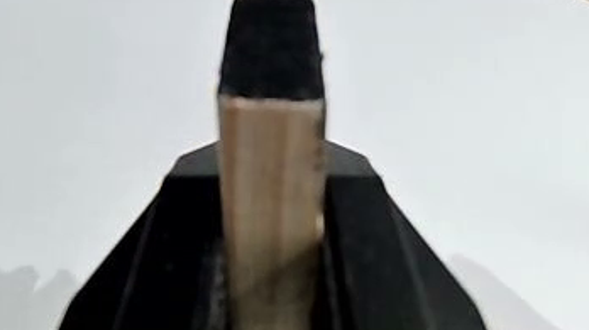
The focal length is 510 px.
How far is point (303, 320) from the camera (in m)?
0.070
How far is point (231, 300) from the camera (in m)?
0.067
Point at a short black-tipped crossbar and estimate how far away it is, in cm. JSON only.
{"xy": [273, 159], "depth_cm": 5.7}
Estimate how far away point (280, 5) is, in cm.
7.1
